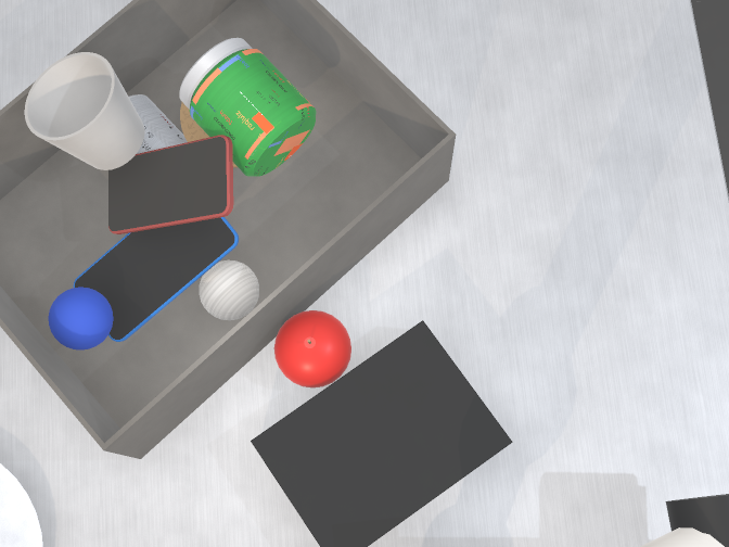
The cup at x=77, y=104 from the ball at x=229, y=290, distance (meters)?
0.223 metres

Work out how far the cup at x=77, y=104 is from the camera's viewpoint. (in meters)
0.896 metres

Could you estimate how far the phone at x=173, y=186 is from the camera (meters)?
0.864 metres

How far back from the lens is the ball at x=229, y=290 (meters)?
0.886 metres

